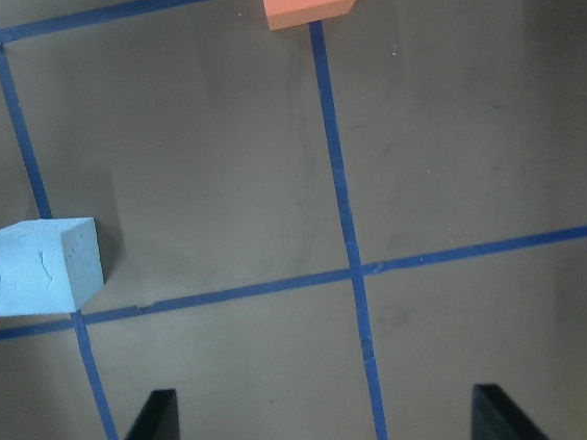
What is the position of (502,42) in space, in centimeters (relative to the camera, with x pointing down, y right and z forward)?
(-13.3, 15.6, 36.5)

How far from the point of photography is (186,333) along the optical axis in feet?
1.37

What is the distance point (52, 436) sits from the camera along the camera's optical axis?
0.44 m

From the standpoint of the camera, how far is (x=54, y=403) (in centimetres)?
43.3

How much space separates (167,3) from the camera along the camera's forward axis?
1.173 feet

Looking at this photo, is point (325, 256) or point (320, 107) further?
point (325, 256)

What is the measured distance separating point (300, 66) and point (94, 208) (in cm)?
20.1

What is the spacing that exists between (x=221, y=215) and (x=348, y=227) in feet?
0.34

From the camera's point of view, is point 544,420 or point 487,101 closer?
point 487,101

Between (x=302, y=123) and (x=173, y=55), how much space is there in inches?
4.34

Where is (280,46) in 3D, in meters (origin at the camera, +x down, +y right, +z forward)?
(-0.131, -0.010, 0.365)

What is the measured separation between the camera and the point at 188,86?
0.37 metres

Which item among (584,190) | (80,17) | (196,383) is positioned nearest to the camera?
(80,17)

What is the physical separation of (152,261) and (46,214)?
94mm

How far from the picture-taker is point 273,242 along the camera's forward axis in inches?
15.73

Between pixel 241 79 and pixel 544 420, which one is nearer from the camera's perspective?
pixel 241 79

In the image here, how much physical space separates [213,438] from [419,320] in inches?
8.50

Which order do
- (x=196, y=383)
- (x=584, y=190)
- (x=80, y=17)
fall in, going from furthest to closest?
(x=196, y=383) > (x=584, y=190) > (x=80, y=17)

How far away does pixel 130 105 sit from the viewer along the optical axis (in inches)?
14.74

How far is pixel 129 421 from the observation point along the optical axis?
1.435 ft

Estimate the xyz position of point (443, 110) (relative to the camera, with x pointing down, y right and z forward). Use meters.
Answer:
(-0.084, 0.116, 0.376)

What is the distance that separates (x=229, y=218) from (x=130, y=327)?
131 millimetres

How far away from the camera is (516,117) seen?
0.38m
